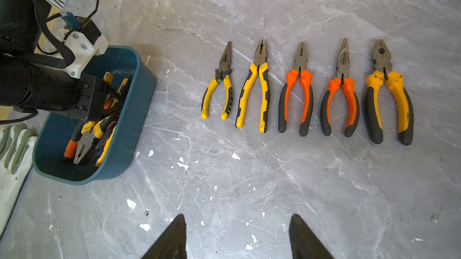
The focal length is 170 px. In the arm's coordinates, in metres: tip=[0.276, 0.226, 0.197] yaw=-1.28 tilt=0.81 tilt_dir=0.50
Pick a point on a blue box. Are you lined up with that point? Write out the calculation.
Blue box: pixel (119, 60)
Going straight down, the gripper lands at: (260, 201)
Gap right in the image ≈ -0.297 m
Gap up in the image ≈ 0.264 m
Image right, in the arm's axes = (cos(yaw), sin(yaw)) = (cos(-1.28), sin(-1.28)) = (0.287, -0.958)
Image up, in the arm's axes = (-sin(yaw), cos(yaw)) = (0.958, 0.287)
Move = gap right × image right + gap up × image up = -0.297 × (0.287, -0.958) + 0.264 × (0.958, 0.287) = (0.168, 0.360) m
Goal = tip + move = (0.276, 0.226) + (0.168, 0.360) = (0.444, 0.586) m
Distance to move = √(0.168² + 0.360²) = 0.397 m
Lined up (within 0.02 m)? 0.397 ≥ 0.02, so no
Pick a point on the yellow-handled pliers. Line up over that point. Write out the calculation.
Yellow-handled pliers: pixel (222, 72)
Going straight down, the gripper lands at: (260, 201)
Gap right in the image ≈ -0.063 m
Gap up in the image ≈ 0.218 m
Image right, in the arm's axes = (cos(yaw), sin(yaw)) = (cos(-1.28), sin(-1.28)) = (0.287, -0.958)
Image up, in the arm's axes = (-sin(yaw), cos(yaw)) = (0.958, 0.287)
Move = gap right × image right + gap up × image up = -0.063 × (0.287, -0.958) + 0.218 × (0.958, 0.287) = (0.191, 0.123) m
Goal = tip + move = (0.276, 0.226) + (0.191, 0.123) = (0.467, 0.349) m
Distance to move = √(0.191² + 0.123²) = 0.227 m
Lined up already (within 0.02 m)? 0.227 ≥ 0.02, so no
